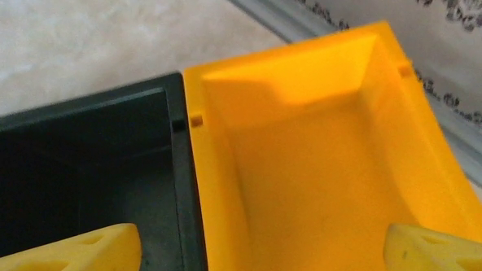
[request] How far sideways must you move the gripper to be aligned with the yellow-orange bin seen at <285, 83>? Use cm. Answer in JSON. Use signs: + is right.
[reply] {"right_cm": 1.5}
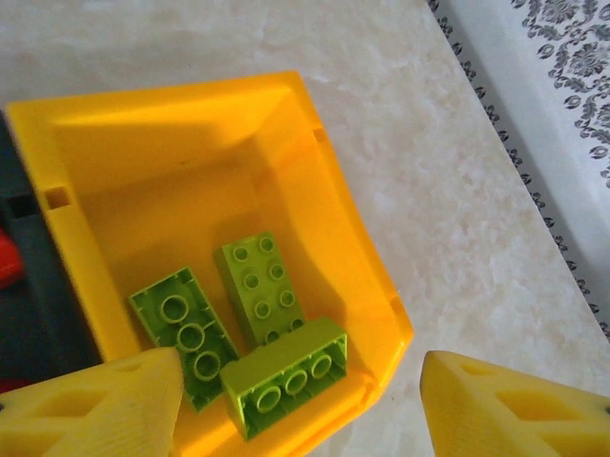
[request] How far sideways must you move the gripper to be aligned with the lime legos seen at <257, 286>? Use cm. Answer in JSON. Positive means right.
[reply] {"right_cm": -2.3}
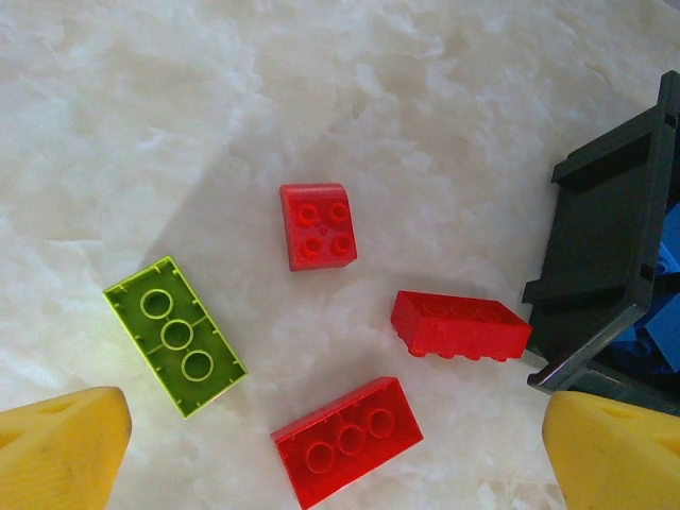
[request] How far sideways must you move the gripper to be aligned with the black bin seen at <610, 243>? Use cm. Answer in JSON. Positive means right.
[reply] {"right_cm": 14.5}
